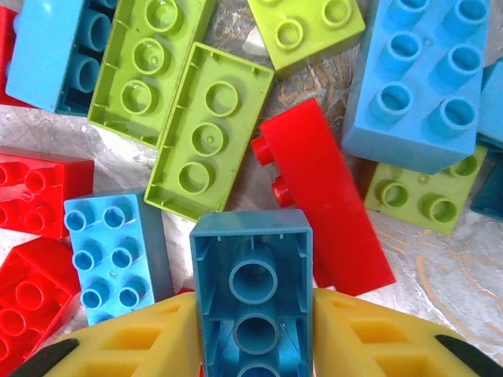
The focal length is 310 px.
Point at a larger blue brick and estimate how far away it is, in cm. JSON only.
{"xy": [252, 257], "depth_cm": 8.1}
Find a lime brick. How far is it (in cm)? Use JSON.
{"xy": [425, 200], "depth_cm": 10.3}
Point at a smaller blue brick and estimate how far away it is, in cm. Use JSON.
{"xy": [121, 262], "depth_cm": 12.0}
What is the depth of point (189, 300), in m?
0.08
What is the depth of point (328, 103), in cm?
12.1
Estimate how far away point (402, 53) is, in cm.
8.6
